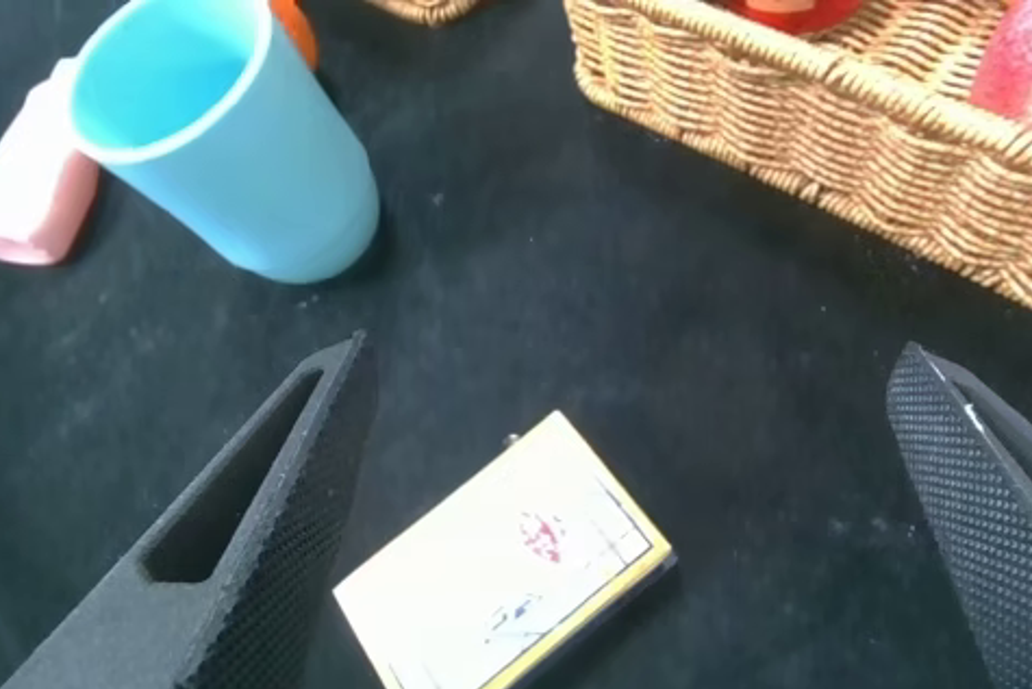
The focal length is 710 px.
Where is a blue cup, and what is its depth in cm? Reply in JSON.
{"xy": [209, 122], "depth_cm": 22.0}
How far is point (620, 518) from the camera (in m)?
0.22
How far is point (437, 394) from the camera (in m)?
0.27
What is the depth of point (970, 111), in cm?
19.1
